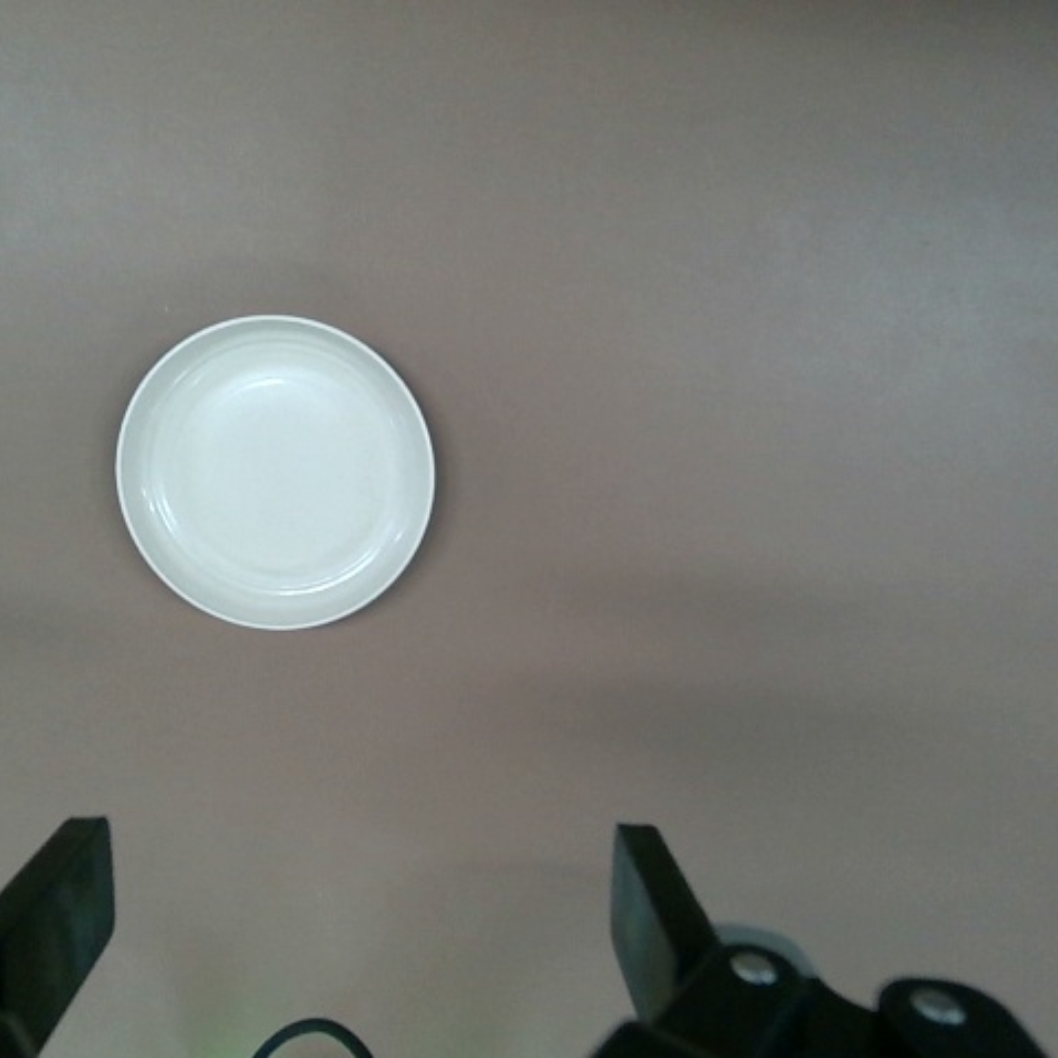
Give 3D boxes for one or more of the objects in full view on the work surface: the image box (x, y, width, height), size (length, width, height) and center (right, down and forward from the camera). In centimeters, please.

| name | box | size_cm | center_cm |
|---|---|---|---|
| white plate | [117, 315, 317, 315] | [19.5, 19.4, 1.8] | [-16.0, -3.3, 53.5] |

